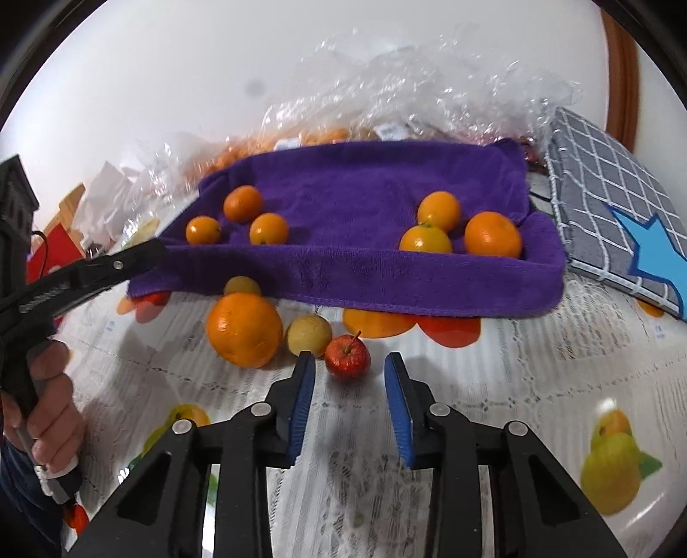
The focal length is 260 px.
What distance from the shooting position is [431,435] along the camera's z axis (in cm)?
6.8

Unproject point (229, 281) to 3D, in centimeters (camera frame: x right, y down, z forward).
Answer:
(-8.0, -0.7, 16.5)

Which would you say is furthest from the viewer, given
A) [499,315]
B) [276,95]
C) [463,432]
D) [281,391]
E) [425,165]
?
[276,95]

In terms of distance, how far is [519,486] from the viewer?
0.134 ft

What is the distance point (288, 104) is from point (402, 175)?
25.7 cm

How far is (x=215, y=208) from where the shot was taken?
0.268 m

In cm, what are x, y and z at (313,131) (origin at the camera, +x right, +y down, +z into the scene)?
(-5.3, -24.4, 34.5)

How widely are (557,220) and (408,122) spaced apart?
0.745 ft

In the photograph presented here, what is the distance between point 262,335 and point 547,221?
0.194 m

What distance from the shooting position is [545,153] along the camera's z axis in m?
0.219

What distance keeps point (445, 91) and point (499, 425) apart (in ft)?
1.295

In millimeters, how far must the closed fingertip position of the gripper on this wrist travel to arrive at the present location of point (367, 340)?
22

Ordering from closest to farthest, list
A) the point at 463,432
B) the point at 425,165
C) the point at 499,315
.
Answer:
the point at 463,432 < the point at 499,315 < the point at 425,165

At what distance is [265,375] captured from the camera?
0.462ft

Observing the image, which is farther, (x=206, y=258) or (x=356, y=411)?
(x=206, y=258)

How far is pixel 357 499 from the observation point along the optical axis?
0.294ft

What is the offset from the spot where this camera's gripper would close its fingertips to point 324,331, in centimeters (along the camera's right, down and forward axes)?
(-1.3, -1.6, 0.8)

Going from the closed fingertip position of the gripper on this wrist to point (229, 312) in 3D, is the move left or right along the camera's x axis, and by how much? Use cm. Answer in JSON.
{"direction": "left", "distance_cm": 6.2}

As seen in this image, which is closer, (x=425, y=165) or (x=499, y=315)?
(x=499, y=315)

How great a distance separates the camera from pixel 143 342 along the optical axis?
0.550 ft

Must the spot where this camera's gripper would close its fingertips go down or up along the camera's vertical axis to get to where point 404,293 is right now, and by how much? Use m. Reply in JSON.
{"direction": "up", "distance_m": 0.036}

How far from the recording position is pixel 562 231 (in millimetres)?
158

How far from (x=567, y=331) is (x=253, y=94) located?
0.568 m

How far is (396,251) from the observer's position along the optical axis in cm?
13.6

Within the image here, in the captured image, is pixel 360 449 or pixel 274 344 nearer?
pixel 360 449

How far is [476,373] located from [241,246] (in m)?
0.161

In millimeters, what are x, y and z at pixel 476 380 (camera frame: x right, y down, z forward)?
(66, 45, 119)
